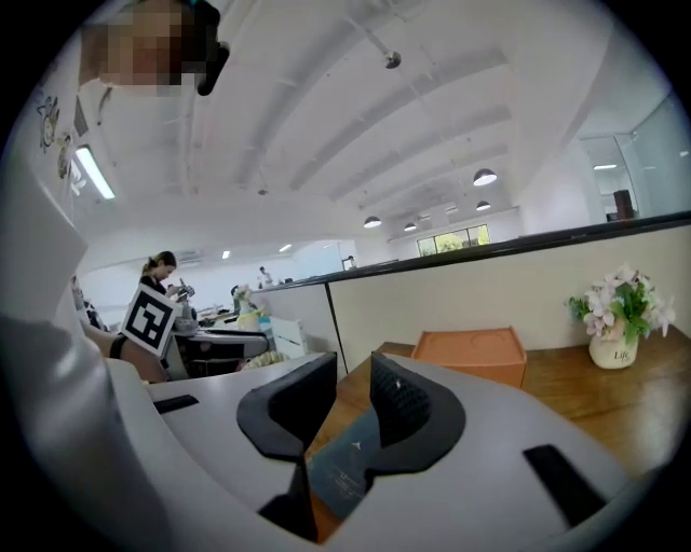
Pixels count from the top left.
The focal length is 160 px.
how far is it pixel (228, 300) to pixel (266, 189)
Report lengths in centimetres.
337.1 cm
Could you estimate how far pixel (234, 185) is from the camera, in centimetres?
294.7 cm
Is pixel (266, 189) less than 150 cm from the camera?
No
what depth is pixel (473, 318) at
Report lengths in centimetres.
37.5 cm
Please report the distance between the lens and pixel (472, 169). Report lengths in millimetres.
3417 mm
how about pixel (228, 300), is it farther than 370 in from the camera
No
